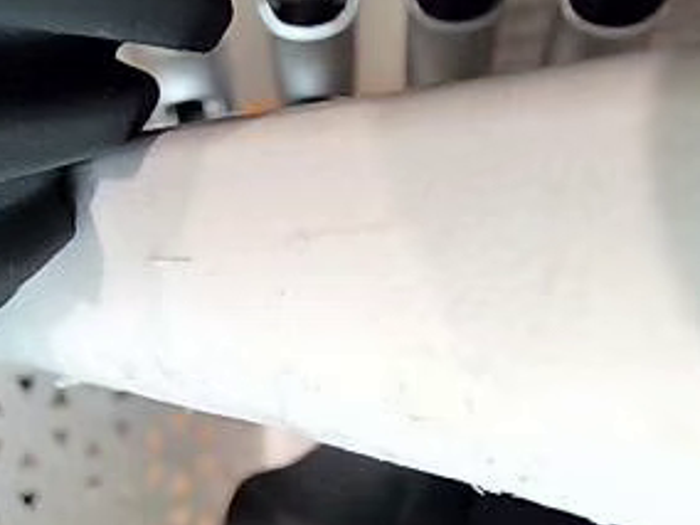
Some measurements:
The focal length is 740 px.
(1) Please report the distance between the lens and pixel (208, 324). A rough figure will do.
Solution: ~66 millimeters.
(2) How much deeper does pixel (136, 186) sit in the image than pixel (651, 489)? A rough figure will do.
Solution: ~28 millimeters.
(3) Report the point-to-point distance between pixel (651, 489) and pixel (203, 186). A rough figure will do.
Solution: ~42 millimeters.
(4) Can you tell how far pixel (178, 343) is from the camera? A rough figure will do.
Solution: ~69 millimeters.
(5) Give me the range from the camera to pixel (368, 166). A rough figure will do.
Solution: ~53 millimeters.
